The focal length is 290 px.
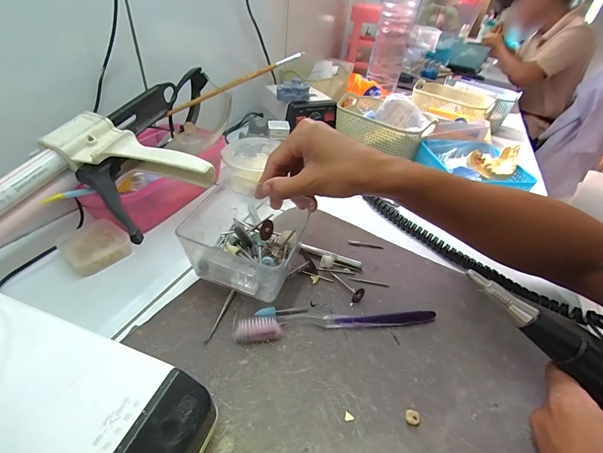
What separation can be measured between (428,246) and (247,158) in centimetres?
28.2

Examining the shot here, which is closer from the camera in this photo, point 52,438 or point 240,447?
point 52,438

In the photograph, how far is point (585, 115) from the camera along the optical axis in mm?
1349

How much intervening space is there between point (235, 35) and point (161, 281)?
1.953 ft

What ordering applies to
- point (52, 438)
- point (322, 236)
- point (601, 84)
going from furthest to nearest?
point (601, 84) > point (322, 236) > point (52, 438)

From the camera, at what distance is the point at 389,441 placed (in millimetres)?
211

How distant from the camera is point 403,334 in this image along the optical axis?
0.278 m

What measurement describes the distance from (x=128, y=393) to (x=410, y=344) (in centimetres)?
22.4

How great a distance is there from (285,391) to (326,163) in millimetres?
191

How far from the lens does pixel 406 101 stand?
53.4 centimetres

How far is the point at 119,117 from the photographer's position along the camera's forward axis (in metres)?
0.331

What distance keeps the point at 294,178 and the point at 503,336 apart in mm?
253

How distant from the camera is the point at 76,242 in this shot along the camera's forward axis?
31.5 centimetres

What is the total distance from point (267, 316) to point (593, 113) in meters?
1.815

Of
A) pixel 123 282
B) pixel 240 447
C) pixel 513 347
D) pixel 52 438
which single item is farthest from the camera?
pixel 123 282

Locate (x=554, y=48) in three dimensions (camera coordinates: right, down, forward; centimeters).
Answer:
(110.2, -77.5, 128.2)

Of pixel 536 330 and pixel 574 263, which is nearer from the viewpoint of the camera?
pixel 536 330

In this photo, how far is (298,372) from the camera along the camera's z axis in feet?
0.794

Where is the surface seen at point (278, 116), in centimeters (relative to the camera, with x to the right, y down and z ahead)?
(-4.4, -20.8, 55.7)

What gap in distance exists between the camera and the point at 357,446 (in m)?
0.207

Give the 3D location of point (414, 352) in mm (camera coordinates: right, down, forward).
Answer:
(102, 113, 265)

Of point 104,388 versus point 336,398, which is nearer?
point 104,388

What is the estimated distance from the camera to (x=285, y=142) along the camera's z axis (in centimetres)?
27.9
